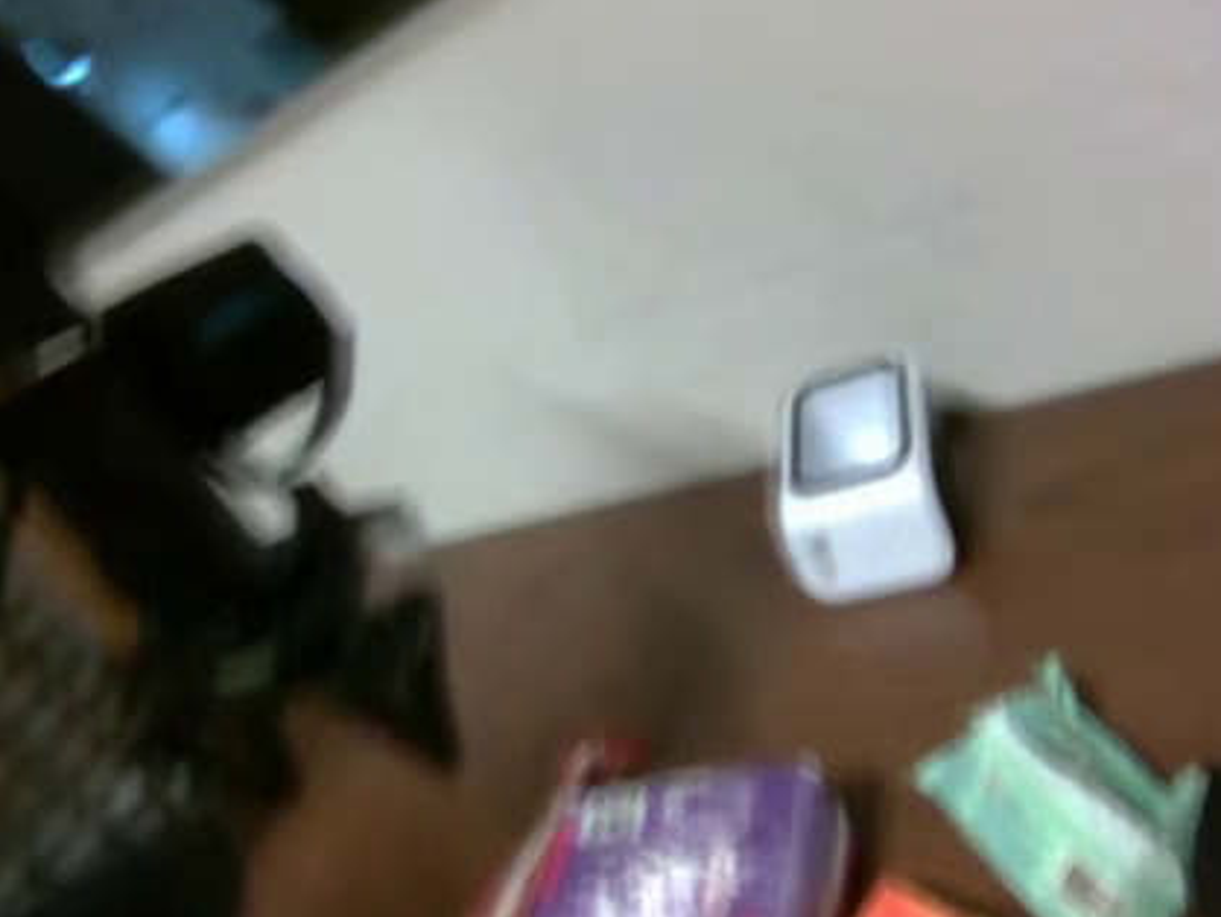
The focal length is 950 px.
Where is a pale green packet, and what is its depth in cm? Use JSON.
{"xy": [1058, 804], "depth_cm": 33.3}
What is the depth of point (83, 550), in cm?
33.5
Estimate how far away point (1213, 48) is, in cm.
45.9
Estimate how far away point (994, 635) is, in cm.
46.6
